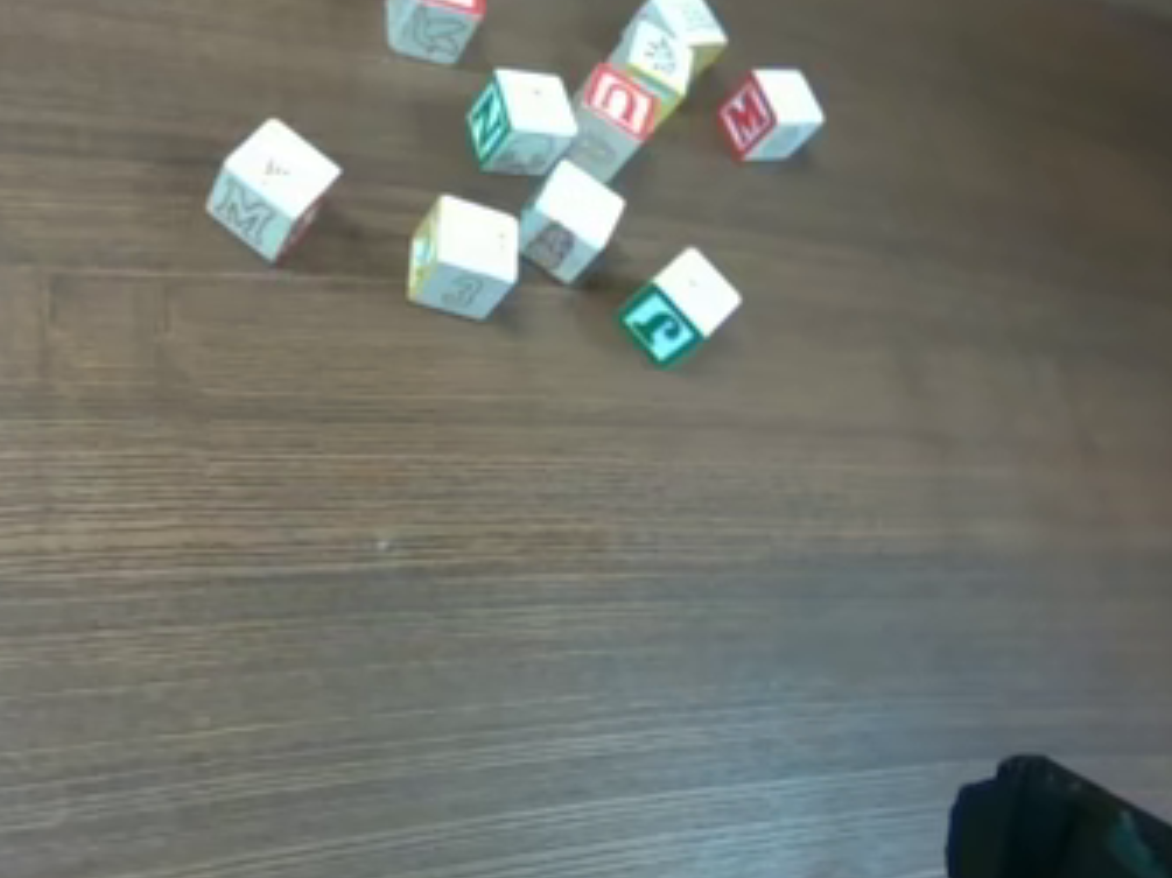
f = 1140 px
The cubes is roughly 0.043 m across.
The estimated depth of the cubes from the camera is 0.432 m.
